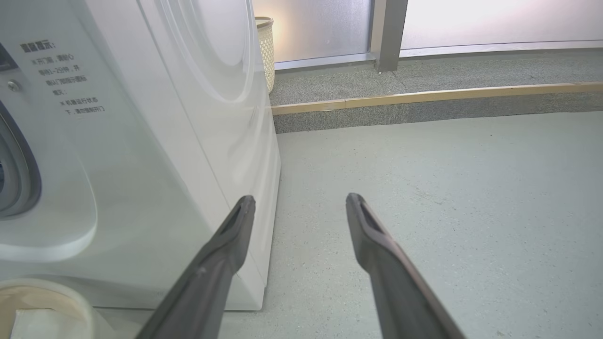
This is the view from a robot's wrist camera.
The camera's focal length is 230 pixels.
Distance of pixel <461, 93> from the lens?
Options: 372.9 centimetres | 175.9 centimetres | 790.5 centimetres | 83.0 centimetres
83.0 centimetres
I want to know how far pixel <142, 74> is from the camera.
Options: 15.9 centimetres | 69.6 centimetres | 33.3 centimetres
15.9 centimetres
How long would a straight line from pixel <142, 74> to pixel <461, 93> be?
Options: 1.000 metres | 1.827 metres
1.000 metres
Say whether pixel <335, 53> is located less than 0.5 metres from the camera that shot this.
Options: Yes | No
No
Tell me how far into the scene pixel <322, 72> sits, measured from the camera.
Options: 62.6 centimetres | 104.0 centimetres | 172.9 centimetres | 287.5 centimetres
104.0 centimetres
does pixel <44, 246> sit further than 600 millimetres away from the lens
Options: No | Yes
No
